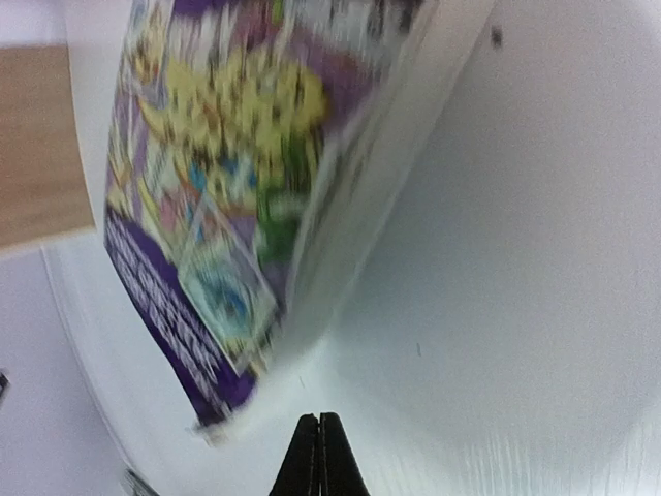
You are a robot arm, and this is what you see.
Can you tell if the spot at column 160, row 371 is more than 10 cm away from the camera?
Yep.

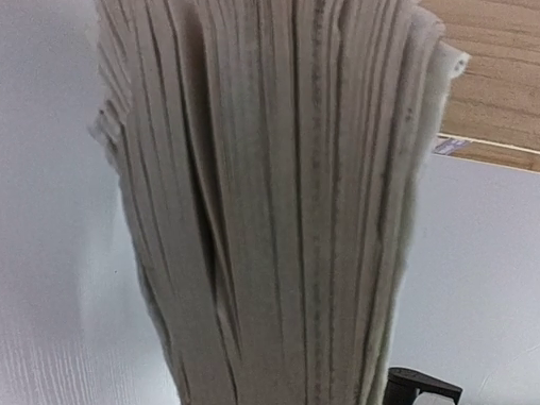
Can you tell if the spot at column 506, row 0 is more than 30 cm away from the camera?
Nope.

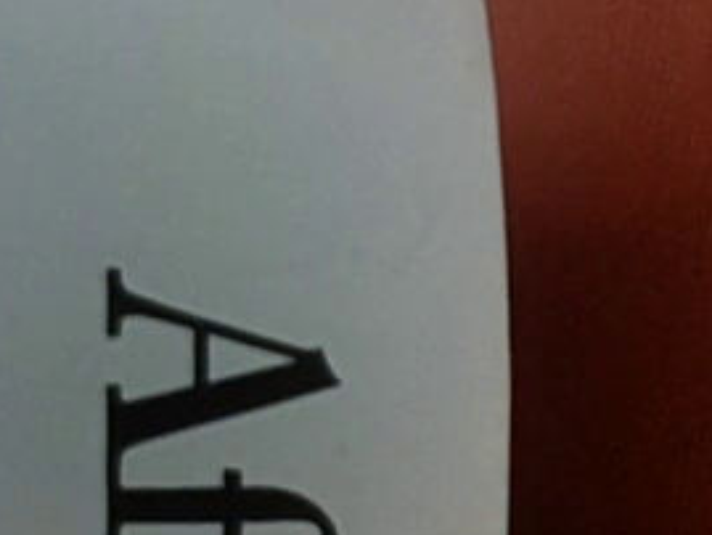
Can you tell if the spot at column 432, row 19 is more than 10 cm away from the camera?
Nope.

